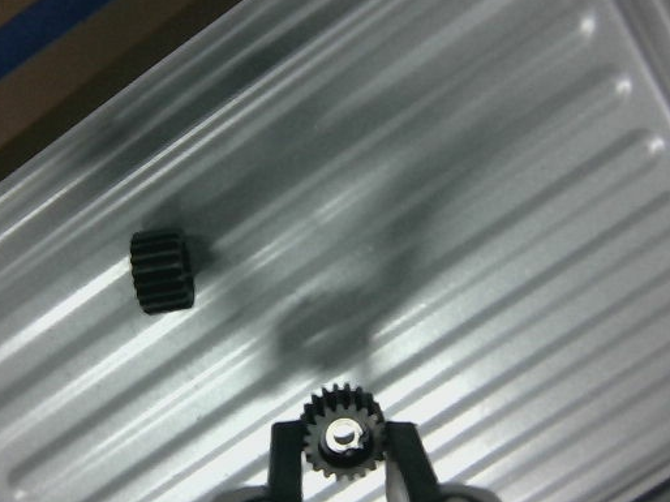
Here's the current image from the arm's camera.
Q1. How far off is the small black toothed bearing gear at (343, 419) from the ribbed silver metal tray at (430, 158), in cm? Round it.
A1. 7 cm

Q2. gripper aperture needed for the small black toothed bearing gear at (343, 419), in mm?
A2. 19 mm

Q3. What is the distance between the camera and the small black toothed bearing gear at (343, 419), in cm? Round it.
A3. 15 cm

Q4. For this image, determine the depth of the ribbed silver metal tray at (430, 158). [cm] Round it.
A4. 16 cm

